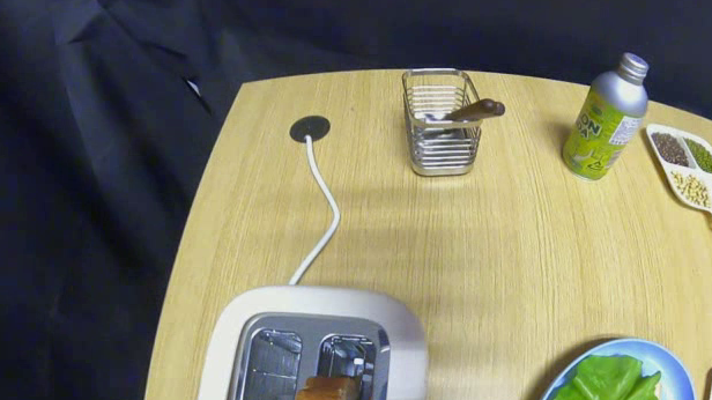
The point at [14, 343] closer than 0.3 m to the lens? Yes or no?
No.
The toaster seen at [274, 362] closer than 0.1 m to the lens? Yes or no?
No.
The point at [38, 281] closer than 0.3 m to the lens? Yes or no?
No.
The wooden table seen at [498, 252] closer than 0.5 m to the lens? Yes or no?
Yes.
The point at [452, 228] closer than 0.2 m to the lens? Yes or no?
No.
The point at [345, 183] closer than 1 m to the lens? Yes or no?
Yes.
